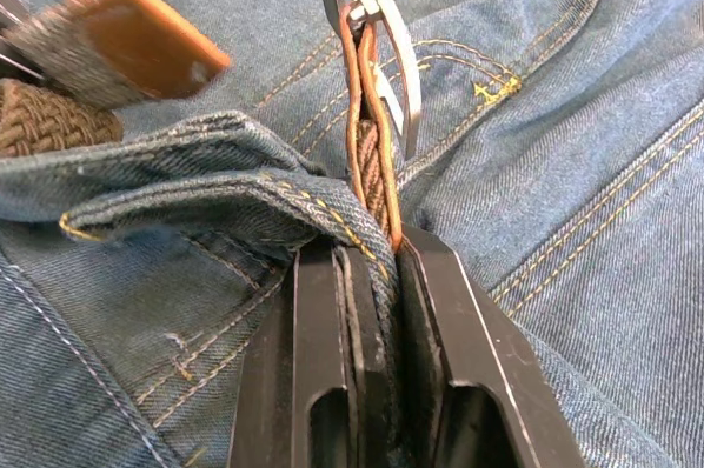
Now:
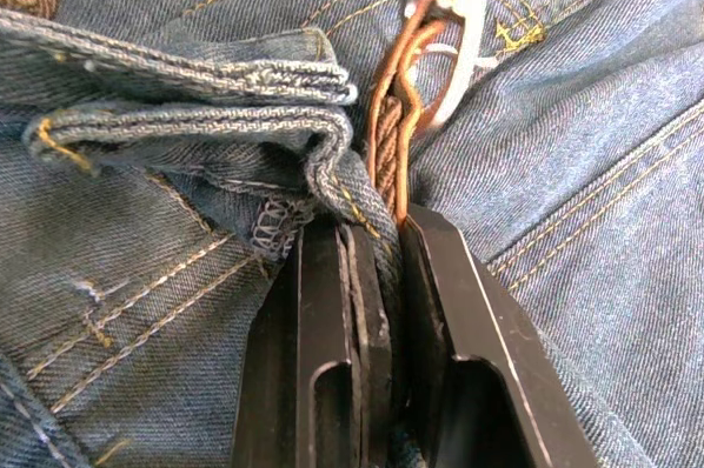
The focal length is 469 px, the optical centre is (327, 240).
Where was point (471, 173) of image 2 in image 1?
[467, 205]
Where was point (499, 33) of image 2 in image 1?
[478, 92]
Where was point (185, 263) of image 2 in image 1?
[242, 315]
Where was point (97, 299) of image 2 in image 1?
[181, 346]
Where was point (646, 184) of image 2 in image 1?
[658, 186]
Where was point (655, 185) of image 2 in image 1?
[668, 185]
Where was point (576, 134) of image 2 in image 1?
[562, 156]
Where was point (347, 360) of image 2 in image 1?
moved
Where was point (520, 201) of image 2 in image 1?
[522, 222]
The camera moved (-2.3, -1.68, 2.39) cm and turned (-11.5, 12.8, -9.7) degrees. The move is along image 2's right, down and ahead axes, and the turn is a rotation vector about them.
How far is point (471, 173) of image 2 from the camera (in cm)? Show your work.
Match in image 1: (467, 205)
Lens distortion: small
With the camera's turn undone = (467, 205) rotated by (11.5, -12.8, 9.7) degrees = (373, 127)
Shift in x = 373 - 471 = -98 px
Pixels from centre = 373 - 327 = 46 px
Depth = (focal length * move right - pixels from centre * move ahead) / shift = (469 * (-2.3) - 46 * 2.39) / (-98) = (-1078.7 - 109.94) / (-98) = -1188.64 / (-98) = 12.1 cm
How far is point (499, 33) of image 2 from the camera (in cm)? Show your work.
Match in image 1: (478, 92)
Lens distortion: small
With the camera's turn undone = (478, 92) rotated by (11.5, -12.8, 9.7) degrees = (407, 12)
Shift in x = 407 - 499 = -92 px
Pixels from centre = 407 - 327 = 80 px
Depth = (focal length * move right - pixels from centre * move ahead) / shift = (469 * (-2.3) - 80 * 2.39) / (-92) = (-1078.7 - 191.2) / (-92) = -1269.9 / (-92) = 13.8 cm
